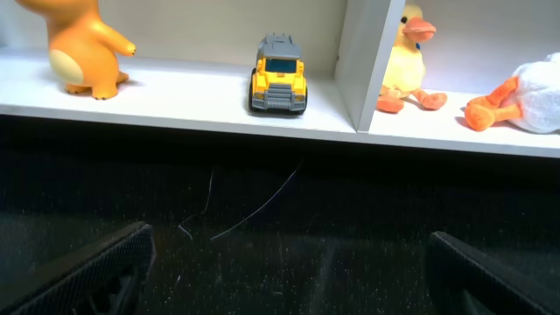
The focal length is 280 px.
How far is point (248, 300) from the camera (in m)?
0.23
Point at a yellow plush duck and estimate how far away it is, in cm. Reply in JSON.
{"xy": [405, 71], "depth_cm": 34.2}
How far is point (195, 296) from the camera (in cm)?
23.2
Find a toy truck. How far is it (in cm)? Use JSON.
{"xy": [278, 83], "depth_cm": 28.1}
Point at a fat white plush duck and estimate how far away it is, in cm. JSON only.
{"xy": [521, 103], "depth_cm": 30.9}
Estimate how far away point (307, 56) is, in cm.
43.7
